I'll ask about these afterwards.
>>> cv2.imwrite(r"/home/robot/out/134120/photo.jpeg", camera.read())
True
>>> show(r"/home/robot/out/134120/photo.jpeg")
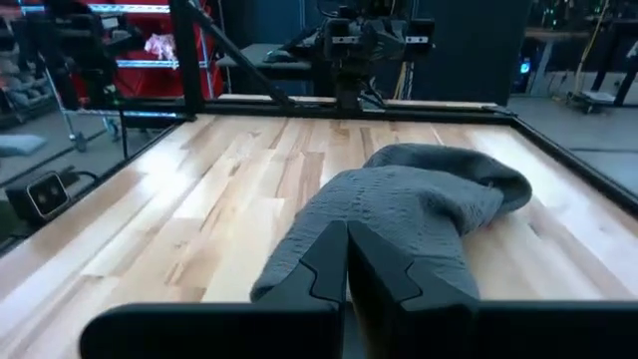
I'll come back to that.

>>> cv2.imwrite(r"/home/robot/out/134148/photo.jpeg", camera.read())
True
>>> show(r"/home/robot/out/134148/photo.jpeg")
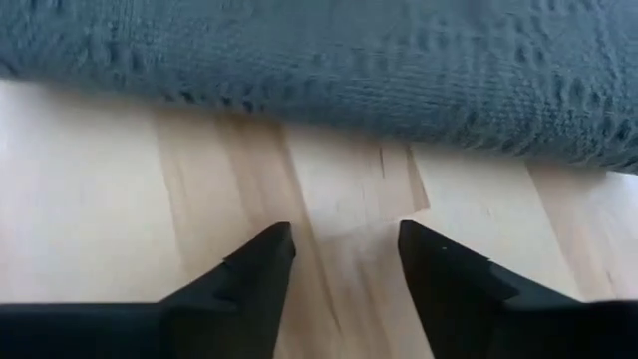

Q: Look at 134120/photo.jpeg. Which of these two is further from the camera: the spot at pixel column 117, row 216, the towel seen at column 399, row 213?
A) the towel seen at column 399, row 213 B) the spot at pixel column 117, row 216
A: B
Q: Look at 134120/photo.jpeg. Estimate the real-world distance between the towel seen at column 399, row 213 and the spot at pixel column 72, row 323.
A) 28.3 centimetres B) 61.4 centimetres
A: A
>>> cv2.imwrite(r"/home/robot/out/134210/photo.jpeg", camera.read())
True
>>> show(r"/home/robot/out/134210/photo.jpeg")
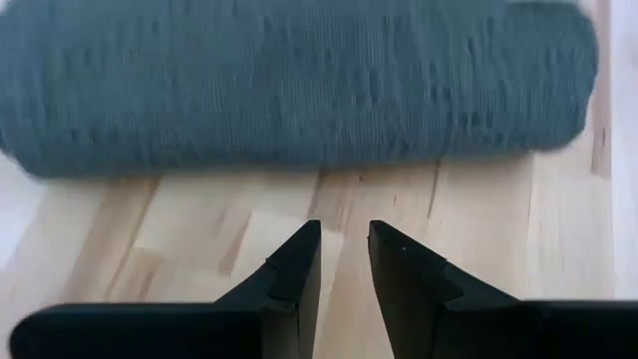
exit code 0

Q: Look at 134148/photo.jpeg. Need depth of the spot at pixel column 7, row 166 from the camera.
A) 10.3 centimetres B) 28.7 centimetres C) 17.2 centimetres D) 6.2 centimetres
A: A
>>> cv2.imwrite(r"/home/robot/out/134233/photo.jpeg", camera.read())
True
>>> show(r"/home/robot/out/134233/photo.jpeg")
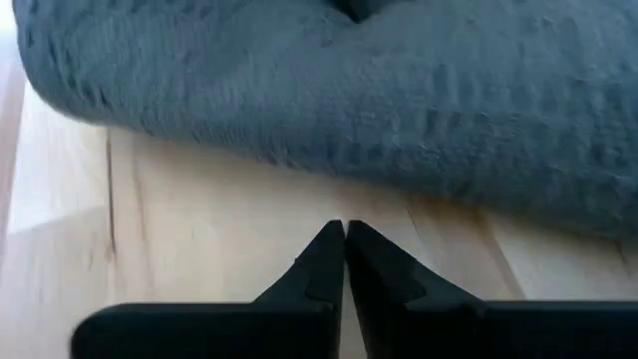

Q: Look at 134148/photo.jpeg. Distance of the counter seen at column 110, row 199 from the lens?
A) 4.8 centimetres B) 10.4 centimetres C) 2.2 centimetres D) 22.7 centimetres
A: B
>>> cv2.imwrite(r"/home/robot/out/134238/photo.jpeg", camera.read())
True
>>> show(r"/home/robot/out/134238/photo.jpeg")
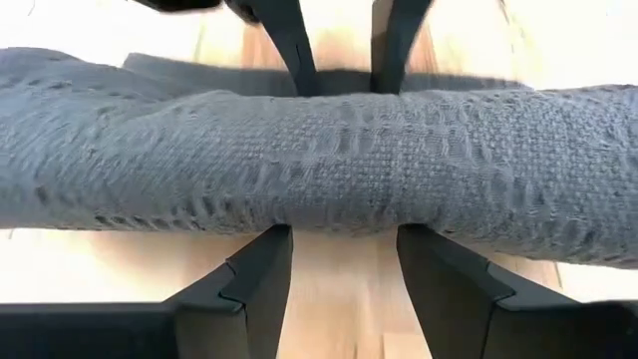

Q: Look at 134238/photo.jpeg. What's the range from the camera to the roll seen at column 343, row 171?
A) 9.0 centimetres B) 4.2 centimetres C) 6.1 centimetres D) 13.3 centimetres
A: A
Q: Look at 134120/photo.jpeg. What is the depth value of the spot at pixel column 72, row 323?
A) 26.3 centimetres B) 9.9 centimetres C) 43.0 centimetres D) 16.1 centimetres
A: A
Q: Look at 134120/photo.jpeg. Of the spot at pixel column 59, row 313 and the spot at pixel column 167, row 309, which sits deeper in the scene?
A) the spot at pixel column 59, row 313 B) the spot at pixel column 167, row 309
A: A
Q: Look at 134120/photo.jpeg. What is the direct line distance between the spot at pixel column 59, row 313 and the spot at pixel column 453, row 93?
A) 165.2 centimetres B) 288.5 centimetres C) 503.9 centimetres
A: B
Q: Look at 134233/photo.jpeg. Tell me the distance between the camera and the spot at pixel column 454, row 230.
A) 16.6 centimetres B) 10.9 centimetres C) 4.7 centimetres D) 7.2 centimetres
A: B
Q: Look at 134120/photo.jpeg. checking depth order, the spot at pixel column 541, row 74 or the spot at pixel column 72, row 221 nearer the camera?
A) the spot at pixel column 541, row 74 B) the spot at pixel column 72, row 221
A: B
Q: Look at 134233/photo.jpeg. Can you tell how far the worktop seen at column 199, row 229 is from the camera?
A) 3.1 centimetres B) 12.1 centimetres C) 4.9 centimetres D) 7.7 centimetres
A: B
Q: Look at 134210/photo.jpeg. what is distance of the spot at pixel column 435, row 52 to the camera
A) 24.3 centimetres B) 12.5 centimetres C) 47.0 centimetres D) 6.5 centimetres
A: B
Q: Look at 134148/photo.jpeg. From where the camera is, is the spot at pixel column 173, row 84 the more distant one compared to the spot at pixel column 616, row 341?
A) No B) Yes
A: B
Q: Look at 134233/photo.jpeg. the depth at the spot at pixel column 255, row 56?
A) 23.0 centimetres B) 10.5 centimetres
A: B
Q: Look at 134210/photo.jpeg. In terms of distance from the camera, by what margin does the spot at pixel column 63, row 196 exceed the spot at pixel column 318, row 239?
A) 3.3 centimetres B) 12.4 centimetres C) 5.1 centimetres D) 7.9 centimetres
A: C
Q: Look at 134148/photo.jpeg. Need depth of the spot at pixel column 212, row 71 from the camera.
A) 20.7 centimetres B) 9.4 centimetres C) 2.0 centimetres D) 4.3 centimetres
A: B
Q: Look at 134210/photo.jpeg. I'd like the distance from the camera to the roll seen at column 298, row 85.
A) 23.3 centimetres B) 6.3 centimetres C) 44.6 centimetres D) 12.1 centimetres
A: D
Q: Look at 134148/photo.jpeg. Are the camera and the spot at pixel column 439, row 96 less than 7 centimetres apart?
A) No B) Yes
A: A
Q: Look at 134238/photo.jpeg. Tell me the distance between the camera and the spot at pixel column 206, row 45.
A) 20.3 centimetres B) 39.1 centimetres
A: A
